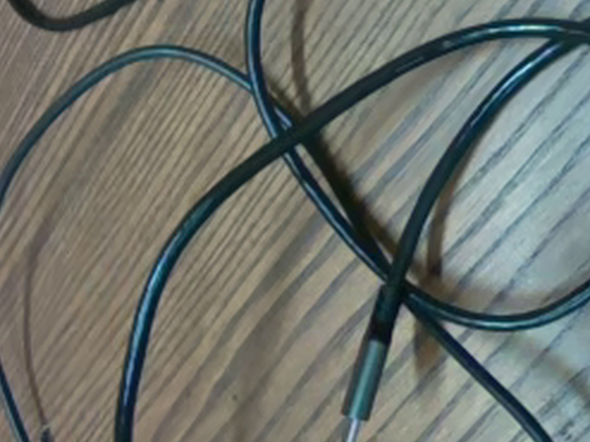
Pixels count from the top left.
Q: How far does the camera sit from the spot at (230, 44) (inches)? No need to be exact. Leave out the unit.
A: 10
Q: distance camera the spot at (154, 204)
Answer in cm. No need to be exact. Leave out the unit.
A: 28
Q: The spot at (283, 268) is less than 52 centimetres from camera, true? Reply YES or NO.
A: YES
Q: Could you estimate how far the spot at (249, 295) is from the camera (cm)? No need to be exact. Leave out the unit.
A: 26
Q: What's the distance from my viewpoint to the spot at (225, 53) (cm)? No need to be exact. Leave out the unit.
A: 26
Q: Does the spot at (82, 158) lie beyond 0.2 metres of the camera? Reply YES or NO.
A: YES
